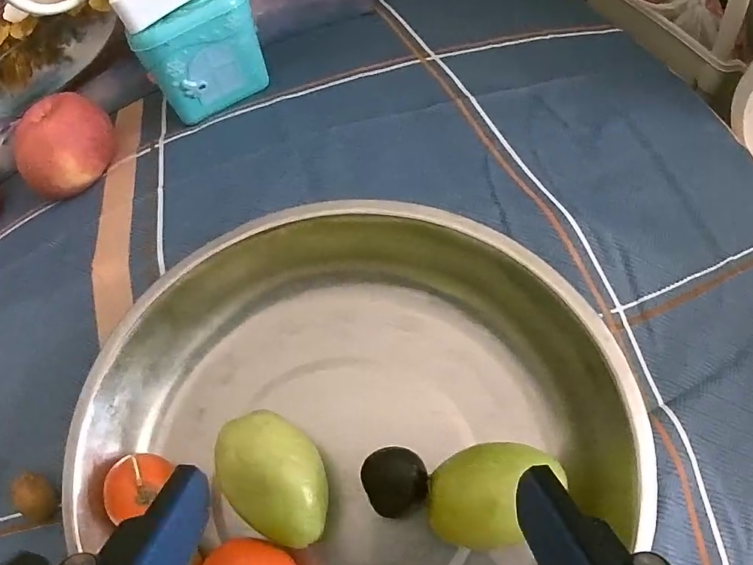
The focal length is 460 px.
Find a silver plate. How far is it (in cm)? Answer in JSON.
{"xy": [371, 322], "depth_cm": 20.8}
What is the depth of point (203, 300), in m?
0.204
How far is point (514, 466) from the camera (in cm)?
14.5
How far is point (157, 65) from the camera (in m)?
0.236
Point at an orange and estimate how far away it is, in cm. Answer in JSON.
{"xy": [134, 478], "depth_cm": 16.4}
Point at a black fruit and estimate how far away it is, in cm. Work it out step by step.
Position in the image: (393, 471)
Endpoints: (382, 448), (409, 510)
Size in the image = √((409 − 382)² + (510 − 448)²) = 68 px
Physical size ≈ 2.5 cm
Depth = focal length × physical size / size in the image = 460 × 2.5 / 68 = 16.9 cm
